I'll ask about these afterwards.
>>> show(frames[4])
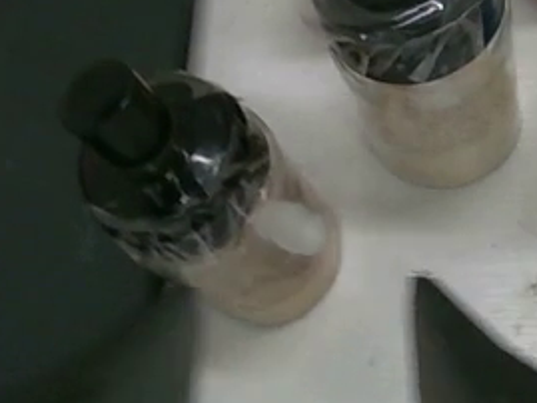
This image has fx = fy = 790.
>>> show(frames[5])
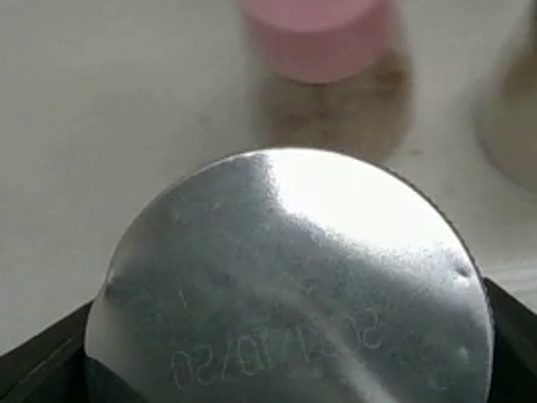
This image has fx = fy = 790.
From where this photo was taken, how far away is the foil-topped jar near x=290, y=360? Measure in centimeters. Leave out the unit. 10.3
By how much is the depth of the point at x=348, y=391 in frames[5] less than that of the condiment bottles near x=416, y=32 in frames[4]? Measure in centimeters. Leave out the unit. 13.2
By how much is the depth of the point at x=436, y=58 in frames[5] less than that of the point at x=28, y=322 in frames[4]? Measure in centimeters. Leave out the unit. 5.1
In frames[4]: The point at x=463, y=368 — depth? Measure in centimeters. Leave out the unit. 9.6
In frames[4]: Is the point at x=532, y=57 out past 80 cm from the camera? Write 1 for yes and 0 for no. 0
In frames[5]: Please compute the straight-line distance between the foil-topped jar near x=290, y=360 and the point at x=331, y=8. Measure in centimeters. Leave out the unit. 12.7
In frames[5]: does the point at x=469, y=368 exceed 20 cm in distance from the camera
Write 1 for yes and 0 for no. 0
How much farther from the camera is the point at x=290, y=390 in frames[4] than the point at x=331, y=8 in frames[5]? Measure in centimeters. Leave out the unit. 10.6
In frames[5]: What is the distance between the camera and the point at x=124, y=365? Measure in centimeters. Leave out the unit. 10.7
